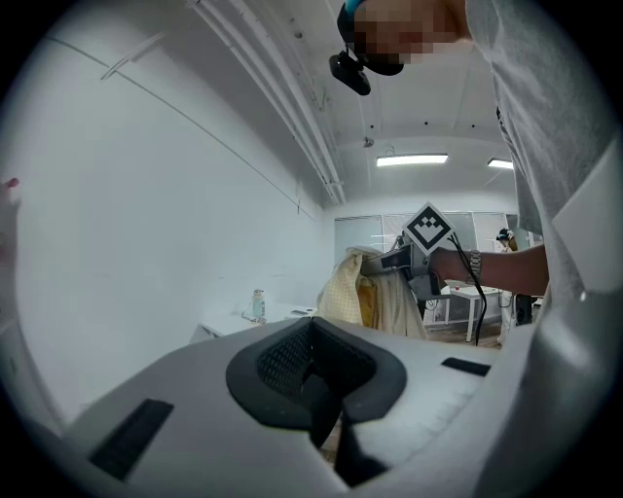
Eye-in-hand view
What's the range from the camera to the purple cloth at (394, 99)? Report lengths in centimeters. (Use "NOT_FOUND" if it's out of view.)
NOT_FOUND
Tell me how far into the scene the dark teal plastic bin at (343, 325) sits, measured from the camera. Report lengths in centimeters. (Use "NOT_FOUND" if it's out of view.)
NOT_FOUND
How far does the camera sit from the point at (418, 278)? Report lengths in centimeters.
~23.2 cm
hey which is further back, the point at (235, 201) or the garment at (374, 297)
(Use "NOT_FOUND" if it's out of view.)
the point at (235, 201)
